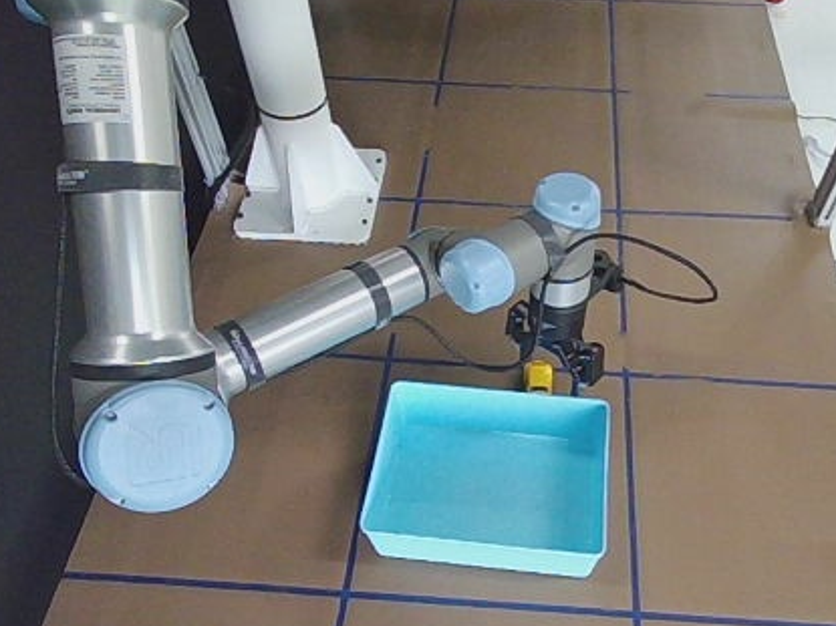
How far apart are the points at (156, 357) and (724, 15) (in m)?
1.801
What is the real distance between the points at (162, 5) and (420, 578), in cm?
74.5
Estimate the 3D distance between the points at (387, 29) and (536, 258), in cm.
132.1
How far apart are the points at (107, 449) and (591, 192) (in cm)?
54.0
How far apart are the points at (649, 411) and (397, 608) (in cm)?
49.9
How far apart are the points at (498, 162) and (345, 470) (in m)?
0.772
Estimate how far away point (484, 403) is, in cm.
112.4
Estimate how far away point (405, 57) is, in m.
1.775
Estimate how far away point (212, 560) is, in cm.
105.3
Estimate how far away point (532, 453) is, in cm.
114.5
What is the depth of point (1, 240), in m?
0.979
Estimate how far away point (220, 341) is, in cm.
78.0
